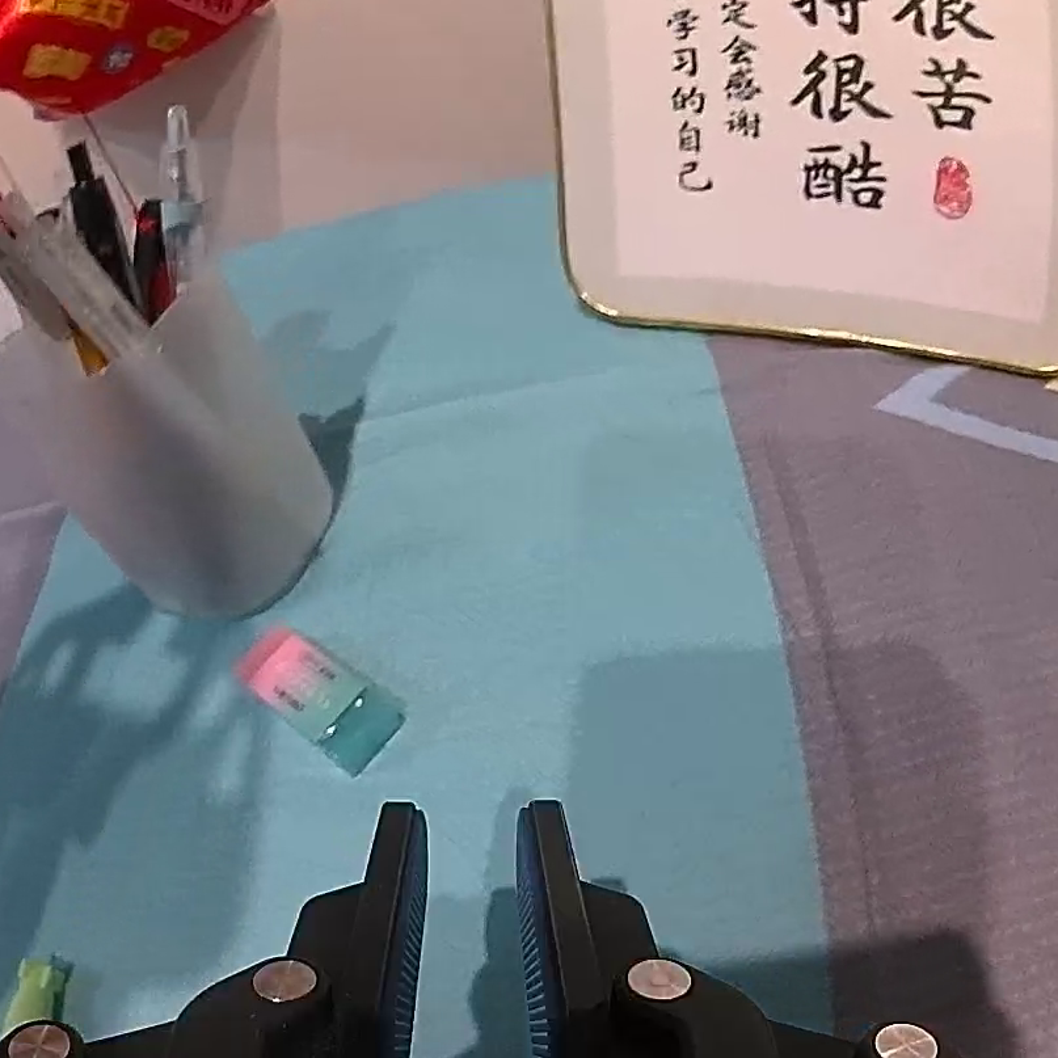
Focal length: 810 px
Give me the width of the eraser, please. Report lengths in cm. Round it. Tell me briefly.
Answer: The physical width of the eraser comes out to 2 cm.
Checking: how far is the cup from my camera right now? Report lengths in cm. Round it. Tell me briefly.
Answer: The range from the camera to the cup is 20 cm.
